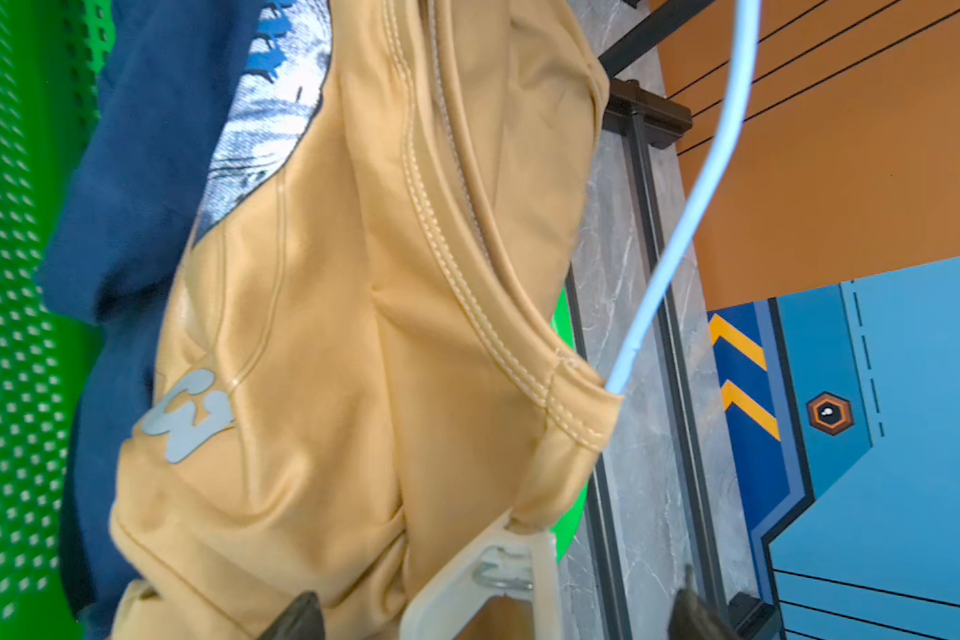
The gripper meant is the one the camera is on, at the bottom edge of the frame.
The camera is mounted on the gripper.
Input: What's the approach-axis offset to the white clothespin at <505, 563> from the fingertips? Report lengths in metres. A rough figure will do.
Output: 0.02
